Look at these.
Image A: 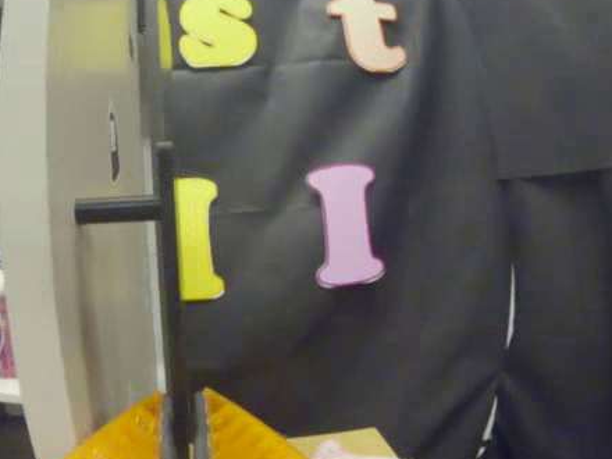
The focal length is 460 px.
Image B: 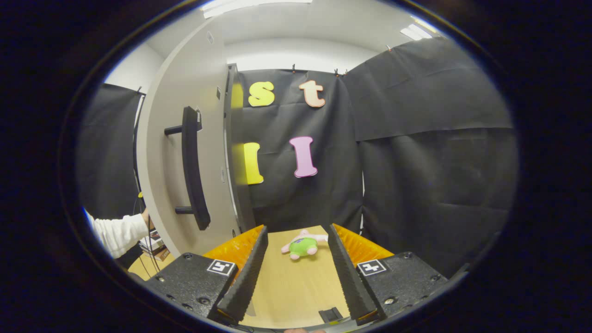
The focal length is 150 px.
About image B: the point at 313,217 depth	44.1 inches
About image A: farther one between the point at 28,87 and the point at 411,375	The point at 411,375
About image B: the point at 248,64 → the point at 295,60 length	17.5 inches
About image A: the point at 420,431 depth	46.3 inches
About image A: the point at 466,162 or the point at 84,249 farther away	The point at 466,162
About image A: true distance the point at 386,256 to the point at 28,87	42.6 inches
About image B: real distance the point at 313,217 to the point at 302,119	34.2 inches
